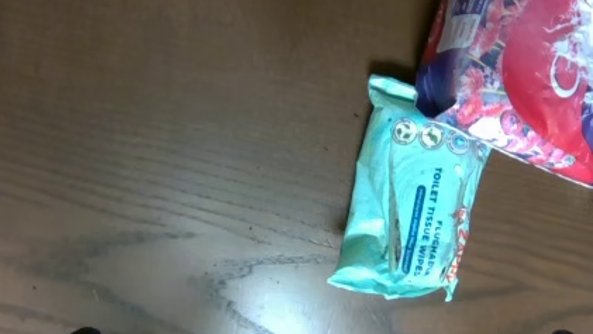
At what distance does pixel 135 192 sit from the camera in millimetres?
280

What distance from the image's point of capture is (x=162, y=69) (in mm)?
266

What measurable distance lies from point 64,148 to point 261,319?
0.522 feet

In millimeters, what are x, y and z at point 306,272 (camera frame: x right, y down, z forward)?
(7, 68, 291)

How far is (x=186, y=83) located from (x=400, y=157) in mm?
128

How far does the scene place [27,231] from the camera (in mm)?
284

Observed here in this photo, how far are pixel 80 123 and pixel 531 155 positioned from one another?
244 mm

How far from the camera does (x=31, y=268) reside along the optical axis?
0.949 feet

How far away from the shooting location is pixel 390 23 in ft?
0.86

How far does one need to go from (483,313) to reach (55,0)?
12.61 inches

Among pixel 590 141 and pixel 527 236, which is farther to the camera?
pixel 527 236

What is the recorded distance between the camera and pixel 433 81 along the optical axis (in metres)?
0.22

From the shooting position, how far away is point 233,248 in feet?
0.94

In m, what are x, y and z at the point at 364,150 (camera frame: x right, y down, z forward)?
(0.039, -0.009, 0.262)

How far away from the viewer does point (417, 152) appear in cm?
24.4

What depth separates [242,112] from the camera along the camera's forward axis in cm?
27.1

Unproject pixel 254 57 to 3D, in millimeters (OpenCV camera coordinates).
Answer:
(-23, -62, 265)

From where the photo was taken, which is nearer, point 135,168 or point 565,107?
point 565,107

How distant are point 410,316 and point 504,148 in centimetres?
14.0

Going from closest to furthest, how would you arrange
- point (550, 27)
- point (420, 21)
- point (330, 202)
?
1. point (550, 27)
2. point (420, 21)
3. point (330, 202)

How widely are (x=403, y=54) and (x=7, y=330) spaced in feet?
0.99

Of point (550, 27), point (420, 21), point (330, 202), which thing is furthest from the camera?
point (330, 202)

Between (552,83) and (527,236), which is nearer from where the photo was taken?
(552,83)
